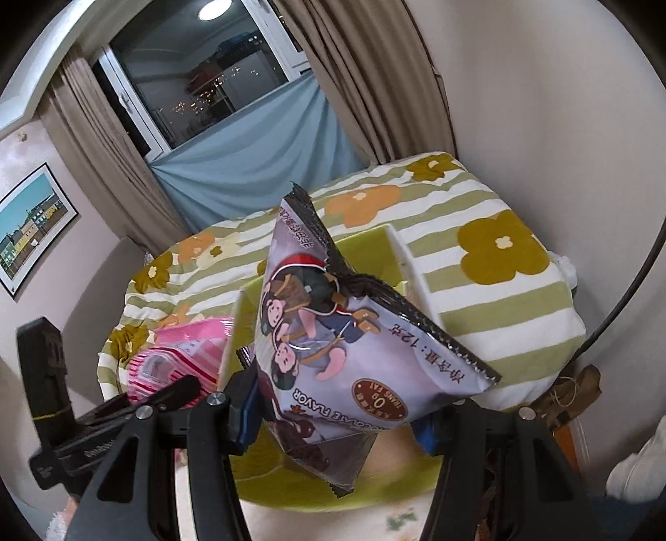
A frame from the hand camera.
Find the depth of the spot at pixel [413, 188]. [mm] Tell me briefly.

Looking through the camera, the spot at pixel [413, 188] is about 863 mm away.

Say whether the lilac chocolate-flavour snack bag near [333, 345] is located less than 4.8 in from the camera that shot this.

yes

